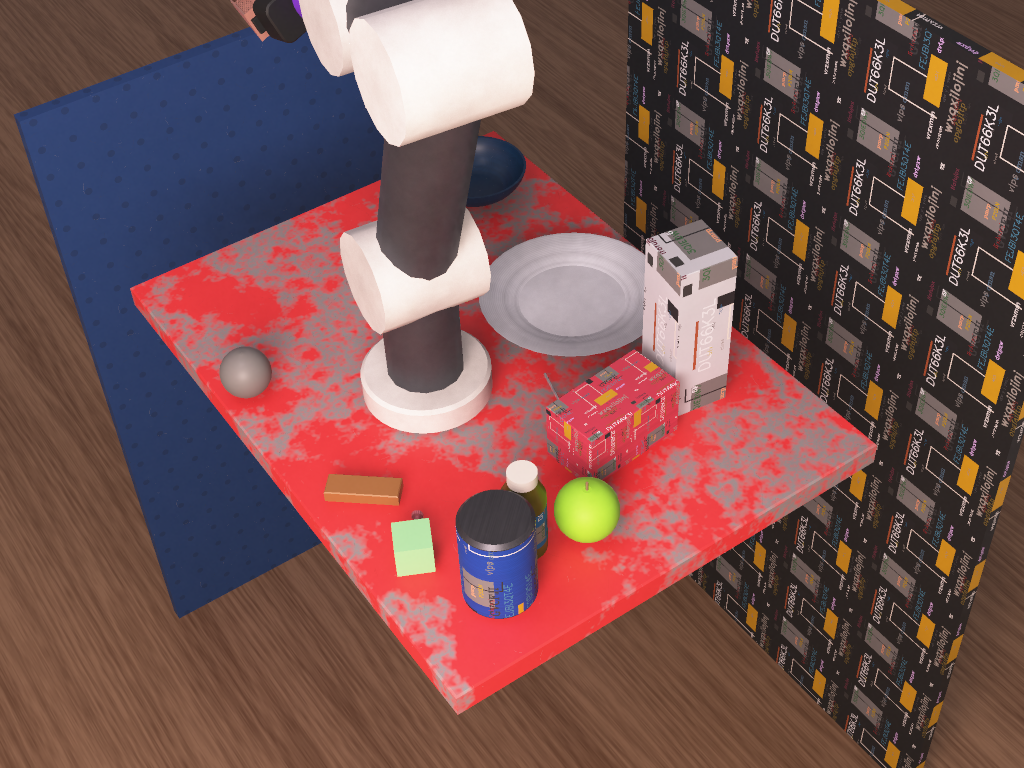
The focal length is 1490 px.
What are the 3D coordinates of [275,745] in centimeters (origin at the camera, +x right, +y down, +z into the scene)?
(-38.2, 58.3, 240.3)

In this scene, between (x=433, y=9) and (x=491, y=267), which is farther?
(x=491, y=267)

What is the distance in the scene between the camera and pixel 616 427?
1497mm

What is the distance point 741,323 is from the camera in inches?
83.48

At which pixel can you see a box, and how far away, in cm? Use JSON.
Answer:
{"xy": [612, 417], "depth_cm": 150.1}

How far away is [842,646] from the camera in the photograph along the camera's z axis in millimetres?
2275

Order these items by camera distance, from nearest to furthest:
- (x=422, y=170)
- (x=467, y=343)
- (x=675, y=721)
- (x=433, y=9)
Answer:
(x=433, y=9) → (x=422, y=170) → (x=467, y=343) → (x=675, y=721)

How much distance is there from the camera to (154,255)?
82.86 inches

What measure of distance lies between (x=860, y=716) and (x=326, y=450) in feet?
3.735

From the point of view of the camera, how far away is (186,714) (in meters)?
2.451

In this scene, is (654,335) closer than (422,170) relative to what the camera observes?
No

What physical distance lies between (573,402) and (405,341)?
7.28 inches

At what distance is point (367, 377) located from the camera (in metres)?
1.608

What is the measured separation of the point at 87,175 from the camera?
196.4 cm

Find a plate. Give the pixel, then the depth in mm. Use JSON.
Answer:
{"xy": [567, 294], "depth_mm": 1740}

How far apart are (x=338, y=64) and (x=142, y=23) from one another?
2.783 metres

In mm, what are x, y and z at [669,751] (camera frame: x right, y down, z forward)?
(251, 585, 2370)

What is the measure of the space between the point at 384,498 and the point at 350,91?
0.829 m

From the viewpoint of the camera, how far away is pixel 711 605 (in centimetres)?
257.0
